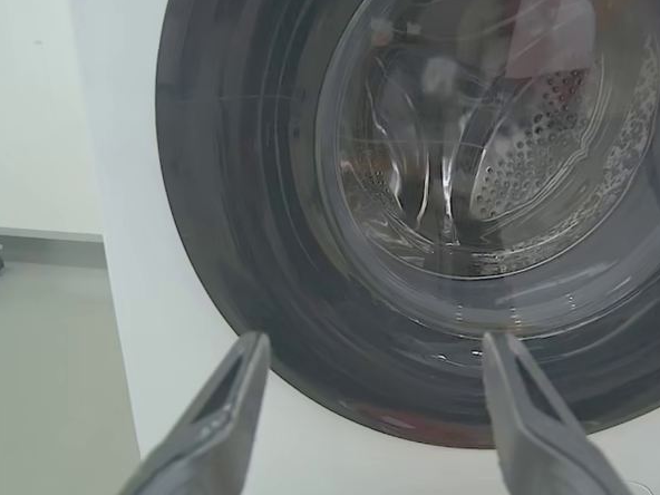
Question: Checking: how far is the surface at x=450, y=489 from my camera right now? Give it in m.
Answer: Approximately 0.500 metres.

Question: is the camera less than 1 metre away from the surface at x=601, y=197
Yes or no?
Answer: Yes.

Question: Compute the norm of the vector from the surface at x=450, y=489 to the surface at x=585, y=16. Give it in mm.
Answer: It's about 412 millimetres.

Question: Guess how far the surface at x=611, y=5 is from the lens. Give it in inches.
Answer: It's 13.4 inches away.

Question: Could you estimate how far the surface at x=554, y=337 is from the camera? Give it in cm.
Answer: Around 42.2 centimetres.

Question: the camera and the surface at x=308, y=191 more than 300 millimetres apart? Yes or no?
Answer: Yes.

